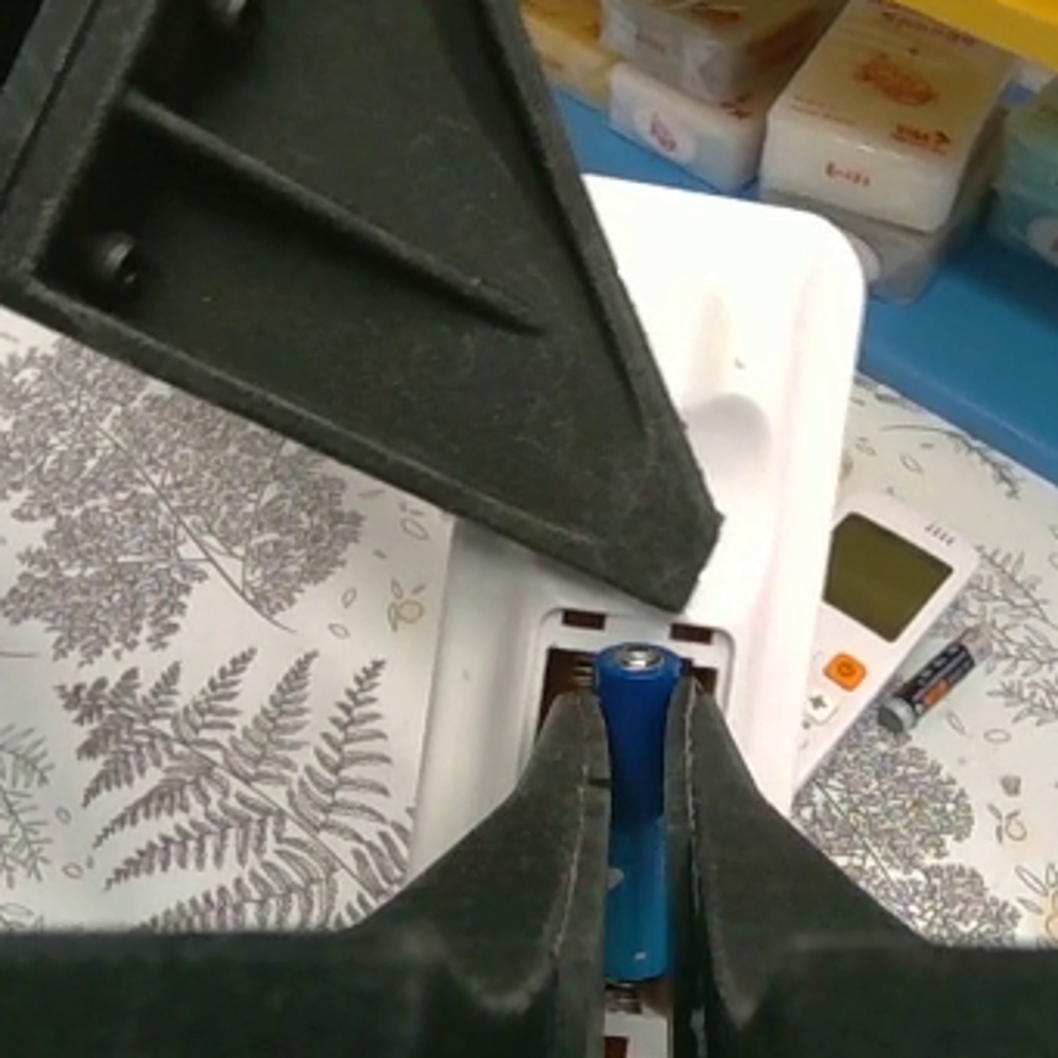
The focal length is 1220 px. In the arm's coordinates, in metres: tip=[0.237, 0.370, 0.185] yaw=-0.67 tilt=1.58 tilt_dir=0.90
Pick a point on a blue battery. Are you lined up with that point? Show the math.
Blue battery: at (637, 677)
Going straight down, the gripper lands at: (644, 725)
Error right in the picture ≈ -0.002 m
Error up in the picture ≈ -0.001 m
Picture right, in the arm's axes = (cos(yaw), sin(yaw)) = (cos(-0.67), sin(-0.67)) = (0.784, -0.621)
Picture up, in the arm's axes = (-sin(yaw), cos(yaw)) = (0.621, 0.784)
Move = error right * picture right + error up * picture up = -0.002 * (0.784, -0.621) + (-0.001) * (0.621, 0.784) = (-0.002, 0.000) m
New position = tip + move = (0.237, 0.370) + (-0.002, 0.000) = (0.235, 0.370) m
Length of the move = sqrt((-0.002)^2 + 0.000^2) = 0.002 m
Lined up (within 0.02 m)? 0.002 < 0.02, so yes
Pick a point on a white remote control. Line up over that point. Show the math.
White remote control: at (898, 569)
Going straight down, the gripper lands at: (644, 725)
Error right in the picture ≈ 0.079 m
Error up in the picture ≈ 0.150 m
Picture right, in the arm's axes = (cos(yaw), sin(yaw)) = (cos(-0.67), sin(-0.67)) = (0.784, -0.621)
Picture up, in the arm's axes = (-sin(yaw), cos(yaw)) = (0.621, 0.784)
Move = error right * picture right + error up * picture up = 0.079 * (0.784, -0.621) + 0.150 * (0.621, 0.784) = (0.155, 0.069) m
New position = tip + move = (0.237, 0.370) + (0.155, 0.069) = (0.392, 0.439) m
Length of the move = sqrt(0.155^2 + 0.069^2) = 0.170 m
Already lined up (within 0.02 m)? 0.170 >= 0.02, so no
